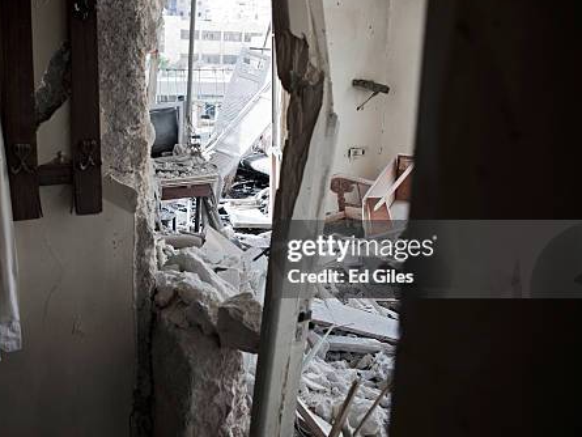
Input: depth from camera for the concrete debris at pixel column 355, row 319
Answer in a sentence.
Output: In this image, the depth of the concrete debris at pixel column 355, row 319 is roughly 274.4 centimetres.
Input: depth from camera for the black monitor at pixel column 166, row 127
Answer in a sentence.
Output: In this image, the depth of the black monitor at pixel column 166, row 127 is roughly 404.4 centimetres.
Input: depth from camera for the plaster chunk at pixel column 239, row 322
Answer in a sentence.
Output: In this image, the depth of the plaster chunk at pixel column 239, row 322 is roughly 176.1 centimetres.
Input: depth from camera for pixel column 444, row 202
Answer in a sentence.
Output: In this image, the depth of pixel column 444, row 202 is roughly 73.0 centimetres.
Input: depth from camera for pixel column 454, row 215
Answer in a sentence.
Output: In this image, the depth of pixel column 454, row 215 is roughly 72.6 centimetres.
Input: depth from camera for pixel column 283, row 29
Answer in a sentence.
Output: In this image, the depth of pixel column 283, row 29 is roughly 151.7 centimetres.
